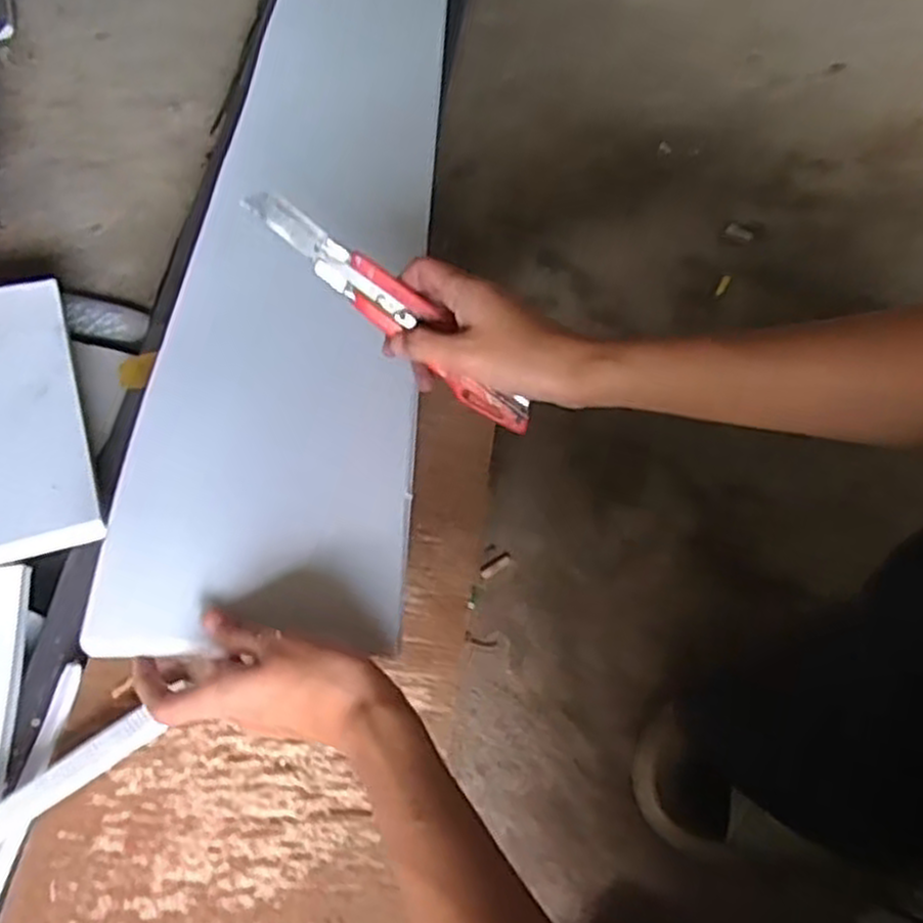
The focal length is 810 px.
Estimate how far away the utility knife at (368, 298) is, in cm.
45.4
